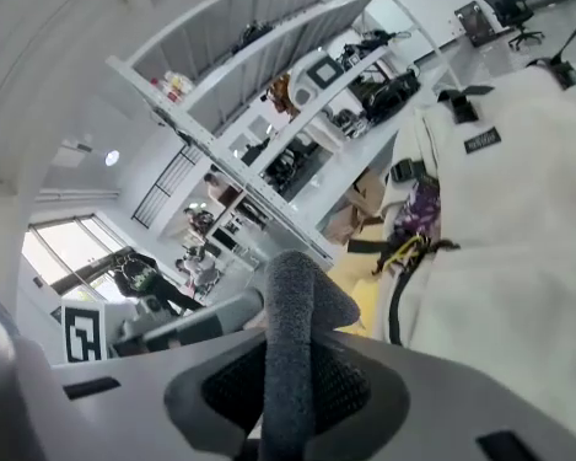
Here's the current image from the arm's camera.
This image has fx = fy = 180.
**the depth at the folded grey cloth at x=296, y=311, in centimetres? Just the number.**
8.9

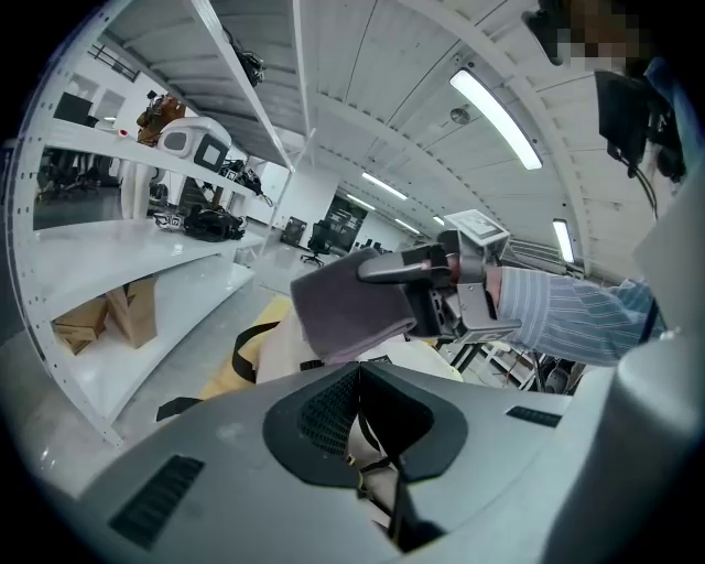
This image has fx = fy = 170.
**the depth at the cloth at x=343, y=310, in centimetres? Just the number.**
19.8

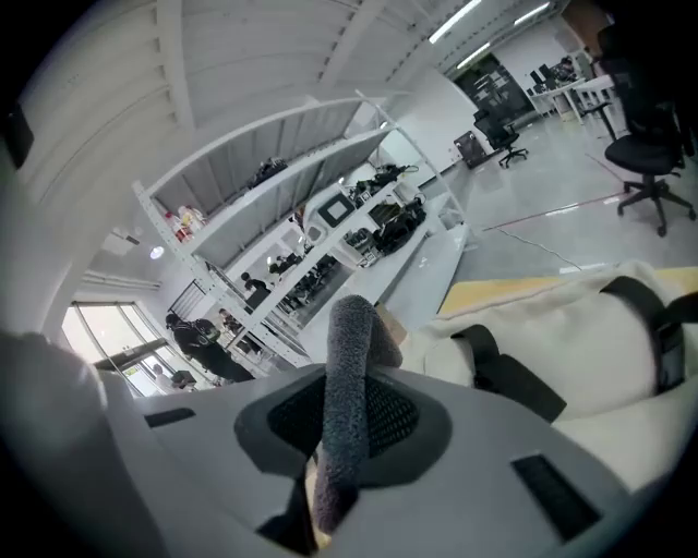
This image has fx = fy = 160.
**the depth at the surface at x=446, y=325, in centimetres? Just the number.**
17.5

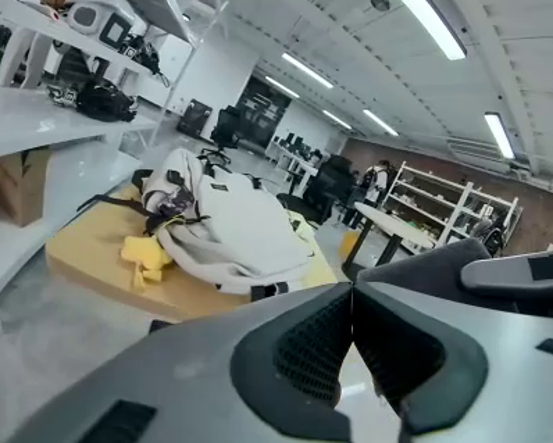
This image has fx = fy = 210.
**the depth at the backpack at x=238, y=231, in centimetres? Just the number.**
45.7

